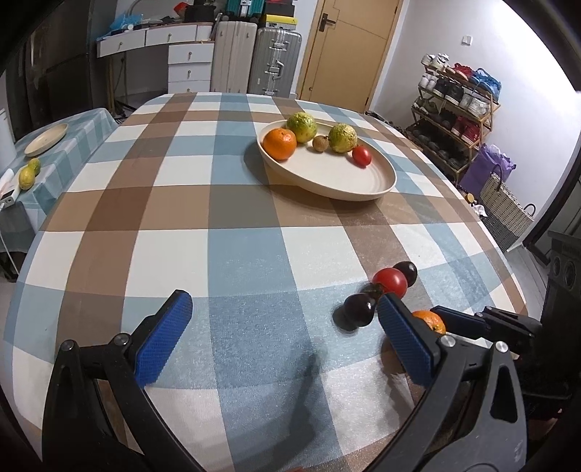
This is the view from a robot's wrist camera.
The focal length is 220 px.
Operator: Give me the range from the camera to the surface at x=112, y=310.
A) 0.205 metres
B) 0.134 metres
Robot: B) 0.134 metres
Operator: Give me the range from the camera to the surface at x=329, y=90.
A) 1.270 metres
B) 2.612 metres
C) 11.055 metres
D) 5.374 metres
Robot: B) 2.612 metres
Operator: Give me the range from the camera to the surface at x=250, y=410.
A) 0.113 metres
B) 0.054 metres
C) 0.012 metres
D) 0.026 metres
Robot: A) 0.113 metres
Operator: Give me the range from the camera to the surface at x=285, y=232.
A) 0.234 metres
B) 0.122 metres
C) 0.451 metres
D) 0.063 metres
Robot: A) 0.234 metres
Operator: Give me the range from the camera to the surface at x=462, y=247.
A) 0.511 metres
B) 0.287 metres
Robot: B) 0.287 metres
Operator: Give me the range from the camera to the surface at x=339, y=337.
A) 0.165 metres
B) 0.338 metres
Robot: A) 0.165 metres
